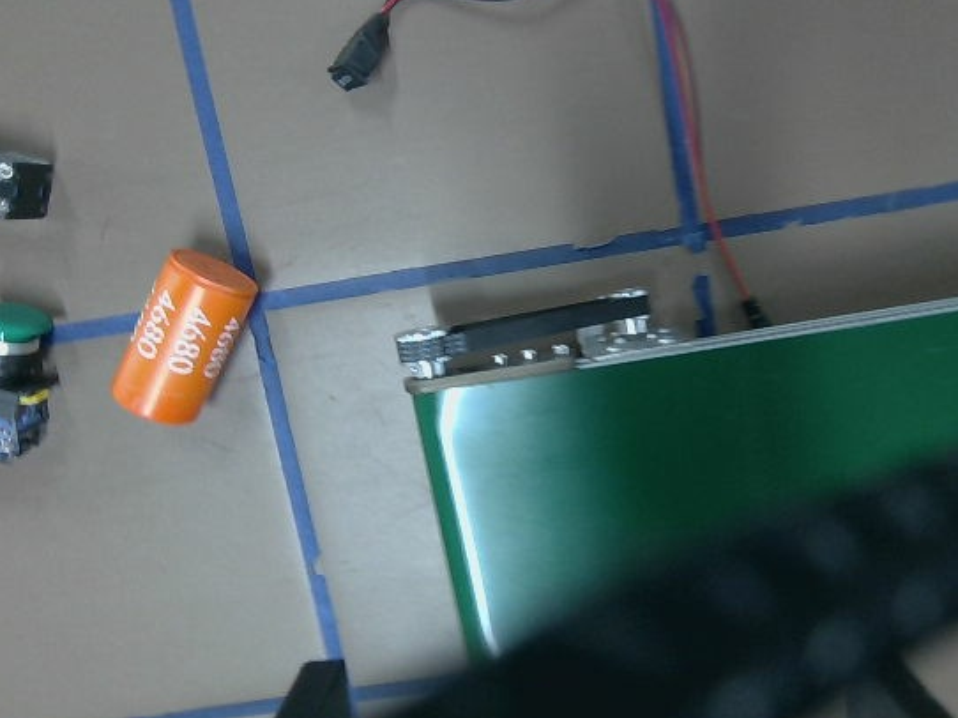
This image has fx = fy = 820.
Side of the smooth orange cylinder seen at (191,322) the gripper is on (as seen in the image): right
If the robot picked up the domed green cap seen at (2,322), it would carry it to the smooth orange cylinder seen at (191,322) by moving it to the right in the frame.
